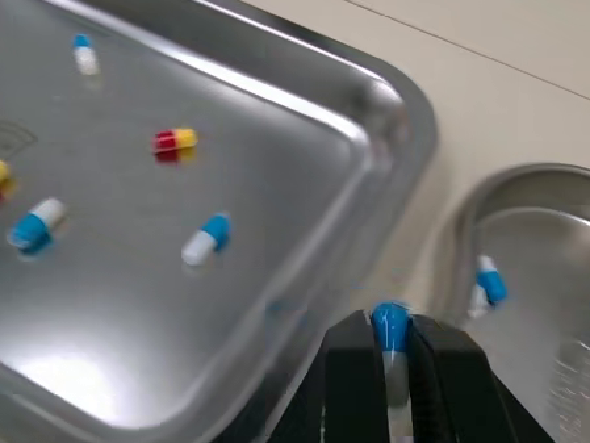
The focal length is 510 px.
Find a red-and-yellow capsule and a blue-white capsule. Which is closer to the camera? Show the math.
Red-and-yellow capsule: at (172, 138), depth ~ 20.8 cm
Blue-white capsule: at (210, 239), depth ~ 18.7 cm
Depths: 18.7 < 20.8
Closer to the camera: blue-white capsule
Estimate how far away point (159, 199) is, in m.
0.20
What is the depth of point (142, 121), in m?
0.22
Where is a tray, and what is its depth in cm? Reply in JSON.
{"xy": [108, 375], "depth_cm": 16.0}
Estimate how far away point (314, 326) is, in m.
0.15
